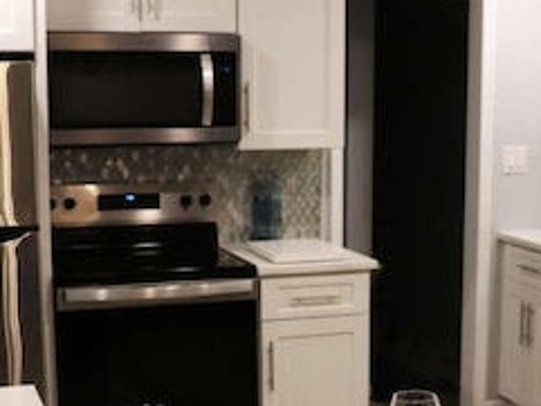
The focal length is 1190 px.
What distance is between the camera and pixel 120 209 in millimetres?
4792

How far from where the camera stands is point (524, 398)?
520 centimetres

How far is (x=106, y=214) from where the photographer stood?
188 inches

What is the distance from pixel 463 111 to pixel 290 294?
1.44 m

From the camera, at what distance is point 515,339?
5255 mm

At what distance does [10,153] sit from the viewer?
4.09 m

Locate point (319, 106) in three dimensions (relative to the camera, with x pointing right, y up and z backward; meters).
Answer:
(0.20, 0.38, -4.76)

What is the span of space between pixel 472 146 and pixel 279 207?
3.22ft

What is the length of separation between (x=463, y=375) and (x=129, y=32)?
225cm

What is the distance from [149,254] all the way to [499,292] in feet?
5.42

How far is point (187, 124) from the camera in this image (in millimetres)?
4495

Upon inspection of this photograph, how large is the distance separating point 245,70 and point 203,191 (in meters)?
0.55

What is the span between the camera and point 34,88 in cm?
416

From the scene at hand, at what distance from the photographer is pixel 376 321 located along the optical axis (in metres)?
5.97

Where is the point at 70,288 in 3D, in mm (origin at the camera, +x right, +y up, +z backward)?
(-689, -300, -4230)

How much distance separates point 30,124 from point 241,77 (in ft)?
2.82

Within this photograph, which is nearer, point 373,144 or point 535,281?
point 535,281

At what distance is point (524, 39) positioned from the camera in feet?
17.5

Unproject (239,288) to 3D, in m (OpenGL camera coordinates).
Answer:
(-0.11, -0.31, -4.40)
